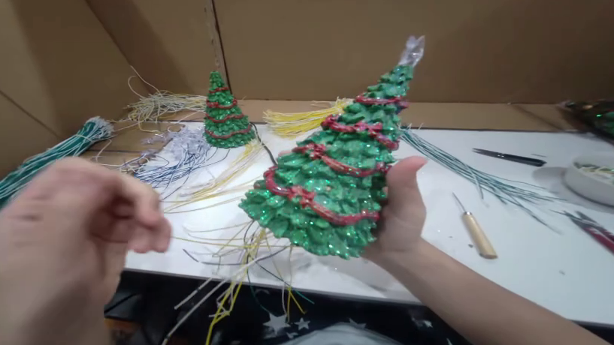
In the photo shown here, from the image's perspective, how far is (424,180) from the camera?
408 mm

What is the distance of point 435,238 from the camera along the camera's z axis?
1.045 ft

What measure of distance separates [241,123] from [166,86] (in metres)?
0.372

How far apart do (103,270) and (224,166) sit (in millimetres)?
280

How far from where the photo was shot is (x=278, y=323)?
33.1cm

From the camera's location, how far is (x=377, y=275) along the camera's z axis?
263 mm

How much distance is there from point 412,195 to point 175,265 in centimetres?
24.8

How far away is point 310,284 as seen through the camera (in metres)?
0.251

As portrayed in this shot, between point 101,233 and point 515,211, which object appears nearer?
point 101,233

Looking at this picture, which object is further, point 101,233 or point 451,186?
point 451,186

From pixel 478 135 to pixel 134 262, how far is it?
65.3 cm

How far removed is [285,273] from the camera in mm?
233

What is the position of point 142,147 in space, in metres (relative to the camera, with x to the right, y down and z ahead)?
(-0.322, -0.064, 0.417)

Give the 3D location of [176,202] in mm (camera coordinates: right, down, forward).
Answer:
(-185, 57, 314)

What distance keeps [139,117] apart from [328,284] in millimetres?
600

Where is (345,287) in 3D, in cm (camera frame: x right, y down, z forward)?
(3.6, 15.1, 25.2)

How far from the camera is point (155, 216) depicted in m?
0.117

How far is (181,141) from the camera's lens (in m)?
0.441

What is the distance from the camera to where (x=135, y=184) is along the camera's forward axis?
0.399 ft

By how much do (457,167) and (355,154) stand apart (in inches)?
13.53
